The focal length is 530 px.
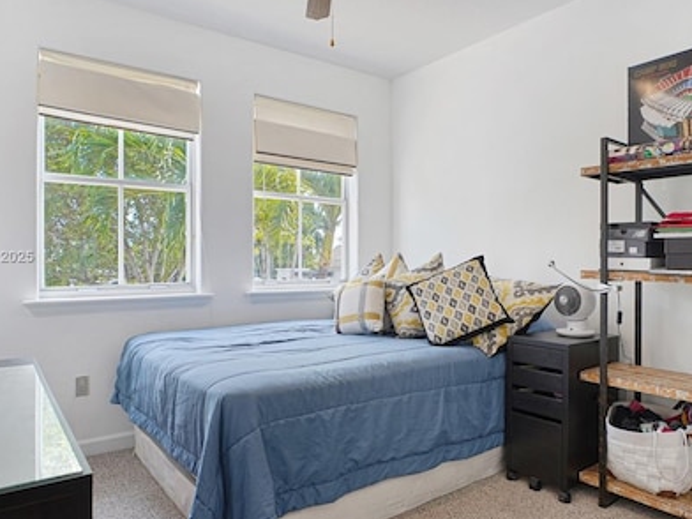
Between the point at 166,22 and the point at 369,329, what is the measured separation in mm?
2348

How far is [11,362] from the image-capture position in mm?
2186

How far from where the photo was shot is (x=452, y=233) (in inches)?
155

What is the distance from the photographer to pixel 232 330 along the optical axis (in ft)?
10.7

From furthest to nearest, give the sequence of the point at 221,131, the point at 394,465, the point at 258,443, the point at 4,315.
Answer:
the point at 221,131 → the point at 4,315 → the point at 394,465 → the point at 258,443

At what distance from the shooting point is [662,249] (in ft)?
7.49

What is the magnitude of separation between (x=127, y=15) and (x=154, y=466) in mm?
2643

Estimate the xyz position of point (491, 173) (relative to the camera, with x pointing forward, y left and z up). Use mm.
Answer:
(3614, -1021, 597)

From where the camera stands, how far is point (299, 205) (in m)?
4.16

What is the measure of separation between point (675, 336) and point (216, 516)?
7.56 ft

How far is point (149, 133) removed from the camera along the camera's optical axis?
3.45 m

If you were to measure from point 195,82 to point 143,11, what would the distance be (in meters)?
0.49

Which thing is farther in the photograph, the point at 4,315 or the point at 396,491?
the point at 4,315

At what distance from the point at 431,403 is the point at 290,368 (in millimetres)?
684

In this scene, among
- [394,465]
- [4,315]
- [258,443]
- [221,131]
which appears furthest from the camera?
[221,131]

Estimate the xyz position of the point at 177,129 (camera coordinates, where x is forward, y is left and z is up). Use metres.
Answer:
(3.47, 1.09, 0.84)

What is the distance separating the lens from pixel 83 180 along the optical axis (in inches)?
129

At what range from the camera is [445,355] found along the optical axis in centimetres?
255

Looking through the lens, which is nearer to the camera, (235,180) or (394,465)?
(394,465)

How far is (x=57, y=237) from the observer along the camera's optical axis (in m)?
3.21

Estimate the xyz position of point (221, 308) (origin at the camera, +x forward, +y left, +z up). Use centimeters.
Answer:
(364, 84, -33)

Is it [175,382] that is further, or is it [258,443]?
[175,382]

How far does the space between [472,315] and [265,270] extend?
1759 mm
